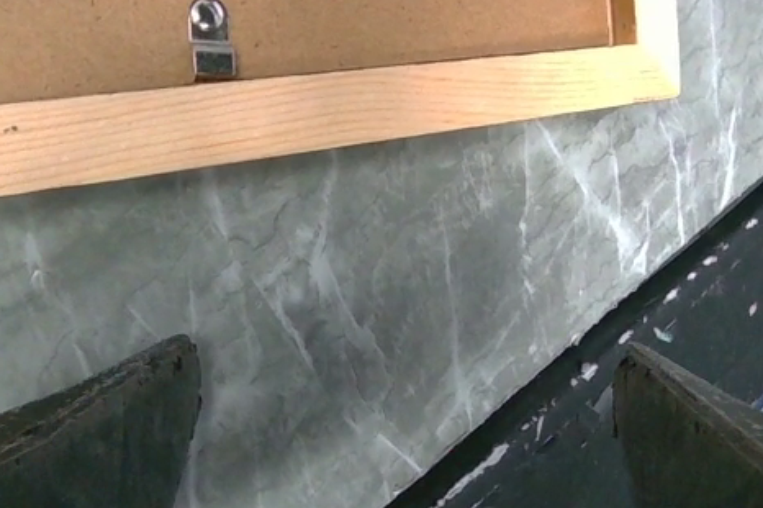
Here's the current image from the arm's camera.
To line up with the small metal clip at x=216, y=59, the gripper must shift left.
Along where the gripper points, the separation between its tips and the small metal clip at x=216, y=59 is 3.7 cm.
